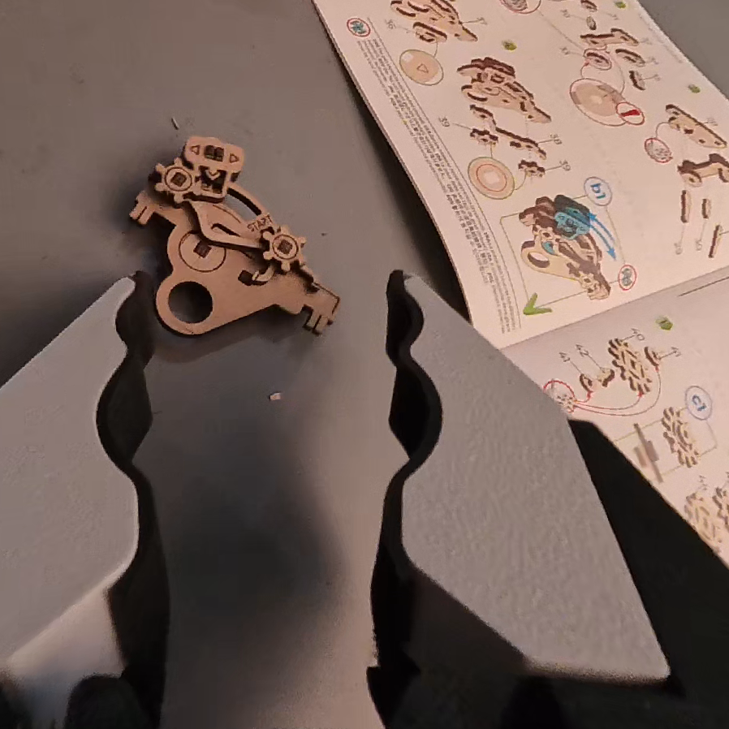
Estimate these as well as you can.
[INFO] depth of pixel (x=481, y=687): 2.7 inches.
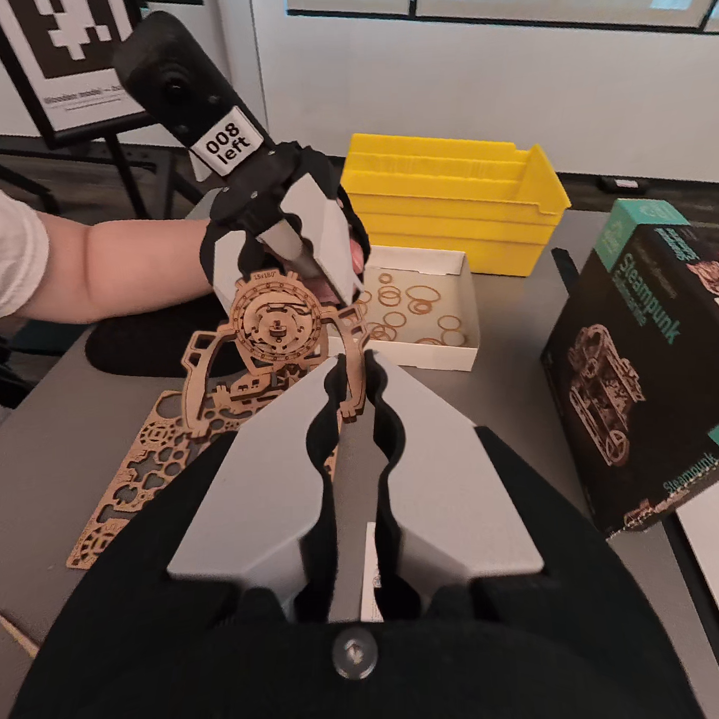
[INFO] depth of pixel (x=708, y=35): 84.4 inches.
